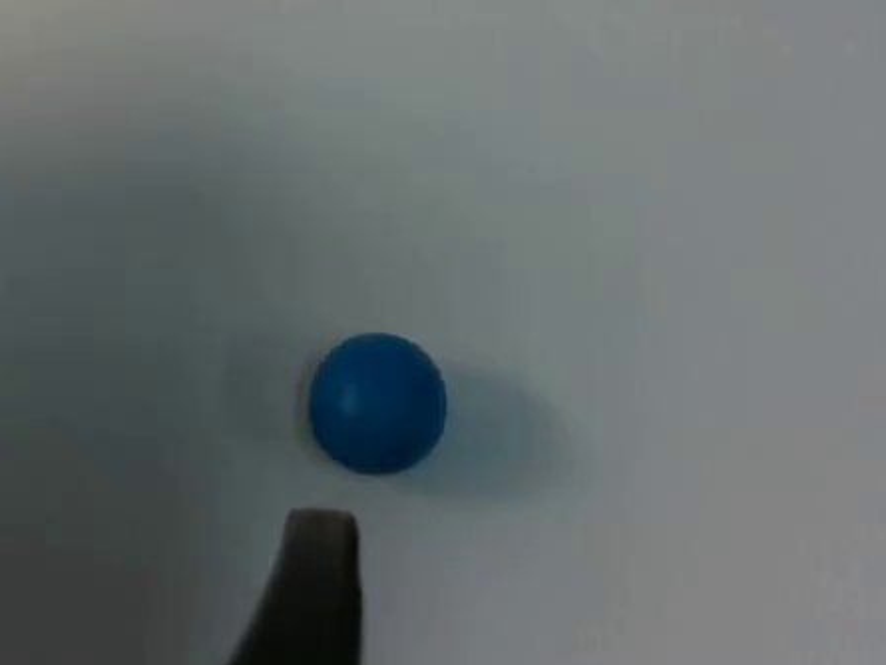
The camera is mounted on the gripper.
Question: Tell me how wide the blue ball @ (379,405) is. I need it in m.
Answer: 0.041m

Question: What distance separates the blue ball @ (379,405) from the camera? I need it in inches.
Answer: 14.2in

